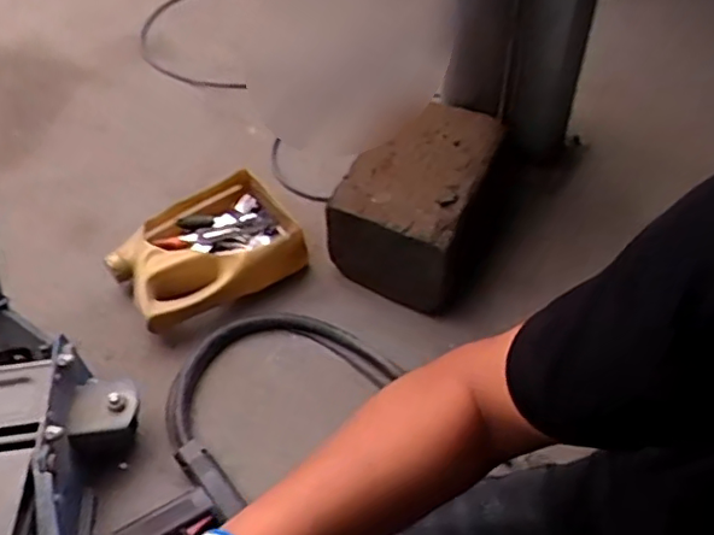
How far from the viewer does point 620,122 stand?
1400mm

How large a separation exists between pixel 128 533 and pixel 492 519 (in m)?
0.524

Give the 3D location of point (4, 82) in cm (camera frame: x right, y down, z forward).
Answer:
(-79.0, -41.5, 153.0)

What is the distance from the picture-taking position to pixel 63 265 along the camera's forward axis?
1169 mm

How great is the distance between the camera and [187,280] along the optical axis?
1.083m

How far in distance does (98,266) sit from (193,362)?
308 millimetres

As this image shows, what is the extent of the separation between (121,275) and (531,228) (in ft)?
2.368

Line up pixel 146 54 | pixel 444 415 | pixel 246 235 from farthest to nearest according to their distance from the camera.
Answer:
pixel 146 54, pixel 246 235, pixel 444 415

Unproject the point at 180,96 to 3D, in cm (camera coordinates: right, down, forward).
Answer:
(-38.2, -36.9, 147.5)

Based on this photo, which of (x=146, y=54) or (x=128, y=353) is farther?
(x=146, y=54)

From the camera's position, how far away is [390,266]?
1068 mm

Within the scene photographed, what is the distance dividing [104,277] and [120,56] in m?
0.696

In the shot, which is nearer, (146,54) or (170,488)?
(170,488)

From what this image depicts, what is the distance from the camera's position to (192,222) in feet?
3.856

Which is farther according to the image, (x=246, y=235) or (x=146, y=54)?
(x=146, y=54)

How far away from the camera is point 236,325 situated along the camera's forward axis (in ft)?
3.495

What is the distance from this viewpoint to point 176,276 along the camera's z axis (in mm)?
1076

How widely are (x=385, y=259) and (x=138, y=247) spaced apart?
40.4cm

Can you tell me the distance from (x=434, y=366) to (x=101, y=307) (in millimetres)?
819

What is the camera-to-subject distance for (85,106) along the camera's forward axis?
1.512 meters

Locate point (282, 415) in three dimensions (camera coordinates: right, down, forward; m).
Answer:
(-0.109, 0.217, 1.001)

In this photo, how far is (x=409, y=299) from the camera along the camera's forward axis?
109.9 centimetres

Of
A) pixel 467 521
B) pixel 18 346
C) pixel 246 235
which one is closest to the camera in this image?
pixel 467 521
